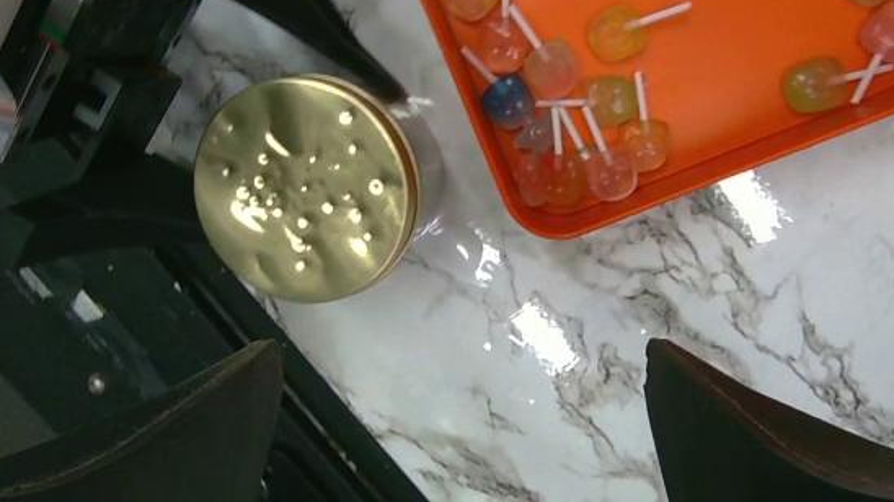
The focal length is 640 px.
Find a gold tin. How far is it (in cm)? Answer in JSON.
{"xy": [307, 176], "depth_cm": 22.7}
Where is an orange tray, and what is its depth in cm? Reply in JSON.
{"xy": [713, 62], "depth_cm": 26.2}
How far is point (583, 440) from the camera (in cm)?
31.9
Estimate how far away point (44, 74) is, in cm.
19.0
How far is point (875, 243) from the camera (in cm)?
27.6
